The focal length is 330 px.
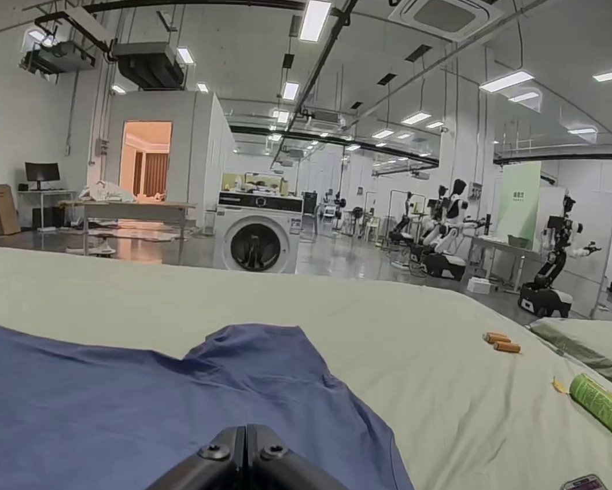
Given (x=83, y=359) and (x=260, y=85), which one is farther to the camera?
(x=260, y=85)

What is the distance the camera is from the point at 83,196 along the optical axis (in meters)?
1.965

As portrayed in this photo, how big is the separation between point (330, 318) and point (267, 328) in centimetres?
24.7

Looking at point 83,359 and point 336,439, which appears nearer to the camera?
point 336,439

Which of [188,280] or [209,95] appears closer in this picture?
[188,280]

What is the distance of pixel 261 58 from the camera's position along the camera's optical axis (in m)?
8.548

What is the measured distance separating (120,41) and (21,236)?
4517 mm

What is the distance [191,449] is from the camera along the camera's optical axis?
277mm

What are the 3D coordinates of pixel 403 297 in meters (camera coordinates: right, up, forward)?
(0.317, -0.160, 1.027)

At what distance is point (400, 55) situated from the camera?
309.48 inches

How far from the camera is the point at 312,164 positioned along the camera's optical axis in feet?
27.721

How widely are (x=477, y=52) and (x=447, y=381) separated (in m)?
8.533

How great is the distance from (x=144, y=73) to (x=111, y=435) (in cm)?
679.0

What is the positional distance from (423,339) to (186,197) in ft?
22.124

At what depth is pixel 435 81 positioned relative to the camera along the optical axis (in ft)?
24.965

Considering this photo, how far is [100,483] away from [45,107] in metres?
7.253

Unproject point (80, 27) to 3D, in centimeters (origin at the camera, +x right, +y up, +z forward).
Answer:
(-334.2, 365.3, 367.0)

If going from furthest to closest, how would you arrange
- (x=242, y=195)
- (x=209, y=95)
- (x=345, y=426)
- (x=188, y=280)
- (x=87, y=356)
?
(x=209, y=95) → (x=242, y=195) → (x=188, y=280) → (x=87, y=356) → (x=345, y=426)

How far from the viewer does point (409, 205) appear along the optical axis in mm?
8203

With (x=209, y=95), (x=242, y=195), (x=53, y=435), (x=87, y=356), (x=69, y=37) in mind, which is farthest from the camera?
(x=209, y=95)

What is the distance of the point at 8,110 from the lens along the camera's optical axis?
372.8 cm

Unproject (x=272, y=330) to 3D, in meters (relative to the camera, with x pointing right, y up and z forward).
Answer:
(-0.052, -0.137, 0.514)

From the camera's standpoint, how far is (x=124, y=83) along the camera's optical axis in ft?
20.827
